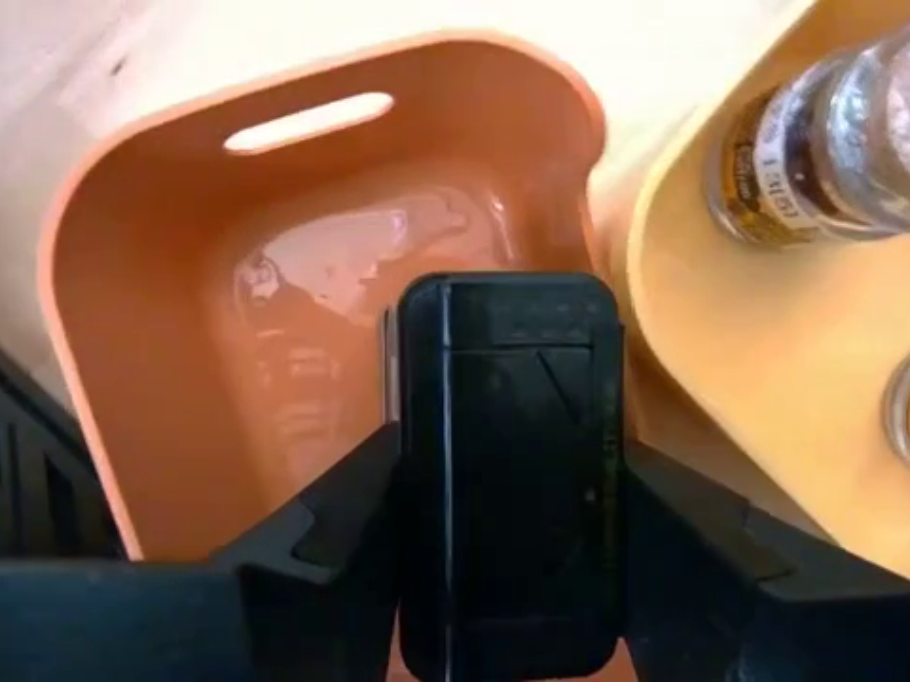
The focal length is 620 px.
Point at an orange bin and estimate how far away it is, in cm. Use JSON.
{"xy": [156, 285], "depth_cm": 14.1}
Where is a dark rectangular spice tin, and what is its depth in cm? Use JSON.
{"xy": [507, 455], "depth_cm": 8.2}
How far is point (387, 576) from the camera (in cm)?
8.2
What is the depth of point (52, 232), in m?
0.105
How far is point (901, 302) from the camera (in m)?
0.168
